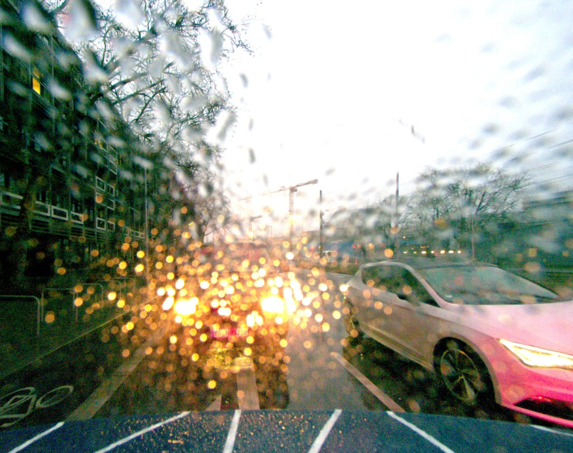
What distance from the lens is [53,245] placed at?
20518 mm

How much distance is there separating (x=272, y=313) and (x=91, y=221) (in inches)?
1181

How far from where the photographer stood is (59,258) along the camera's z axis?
826 inches

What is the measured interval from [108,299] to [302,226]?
34570 mm

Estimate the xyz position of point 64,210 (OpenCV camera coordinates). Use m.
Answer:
(-17.09, -1.32, 20.57)

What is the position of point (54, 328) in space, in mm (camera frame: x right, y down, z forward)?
(-5665, 2460, 6179)

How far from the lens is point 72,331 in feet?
20.0

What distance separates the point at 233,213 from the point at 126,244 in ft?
90.1

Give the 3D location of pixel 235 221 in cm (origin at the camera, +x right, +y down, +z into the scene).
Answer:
(-1183, -100, 6631)

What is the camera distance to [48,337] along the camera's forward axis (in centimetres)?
545

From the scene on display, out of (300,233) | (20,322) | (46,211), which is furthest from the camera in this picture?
(300,233)

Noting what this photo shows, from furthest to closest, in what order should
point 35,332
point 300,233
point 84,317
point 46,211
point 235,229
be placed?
point 235,229
point 300,233
point 46,211
point 84,317
point 35,332

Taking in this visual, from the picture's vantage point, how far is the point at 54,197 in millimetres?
21267

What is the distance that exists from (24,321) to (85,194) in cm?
2384

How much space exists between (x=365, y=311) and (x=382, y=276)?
0.64 meters

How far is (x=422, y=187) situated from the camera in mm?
63111

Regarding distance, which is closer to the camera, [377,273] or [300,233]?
[377,273]

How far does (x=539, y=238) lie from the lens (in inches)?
1839

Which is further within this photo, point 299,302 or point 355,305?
point 299,302

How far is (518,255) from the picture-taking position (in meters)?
49.6

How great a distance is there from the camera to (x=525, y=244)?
4879 centimetres

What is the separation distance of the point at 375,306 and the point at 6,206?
1998cm

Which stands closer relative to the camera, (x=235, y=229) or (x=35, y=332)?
(x=35, y=332)
